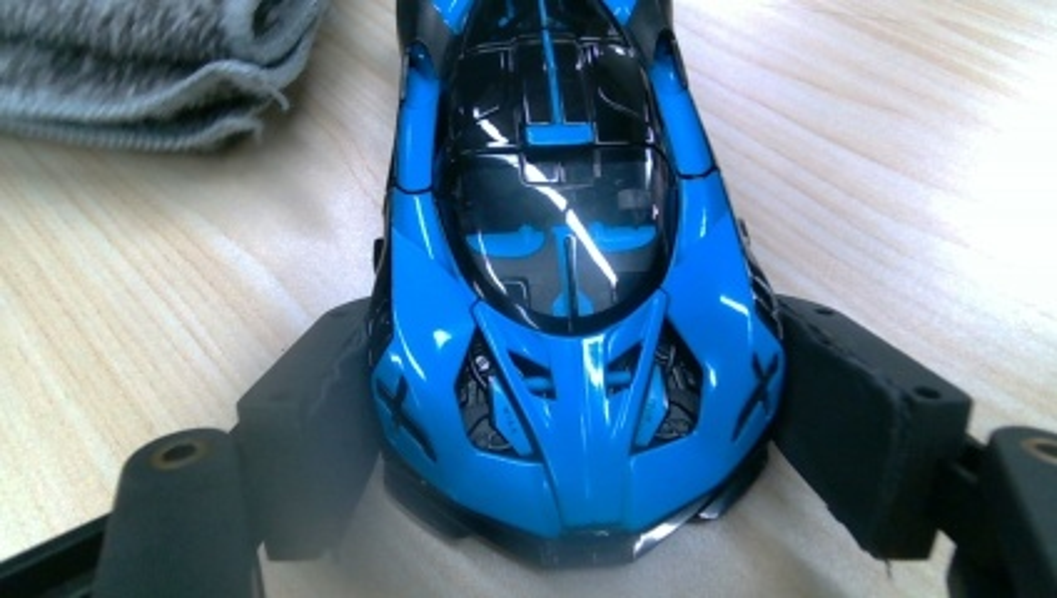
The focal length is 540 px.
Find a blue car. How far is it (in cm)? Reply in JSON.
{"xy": [577, 360], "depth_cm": 7.6}
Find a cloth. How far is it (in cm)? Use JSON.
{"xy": [153, 75], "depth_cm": 12.9}
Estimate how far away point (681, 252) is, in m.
0.092
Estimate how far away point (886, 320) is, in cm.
11.3
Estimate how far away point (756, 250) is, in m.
0.122
